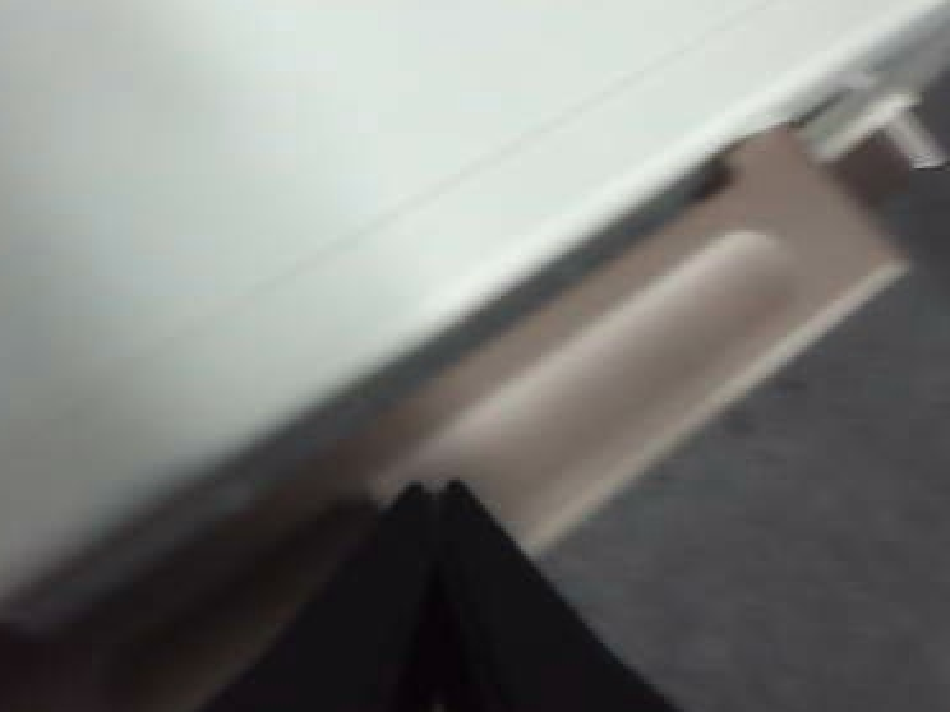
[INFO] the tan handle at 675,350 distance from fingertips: 4 centimeters
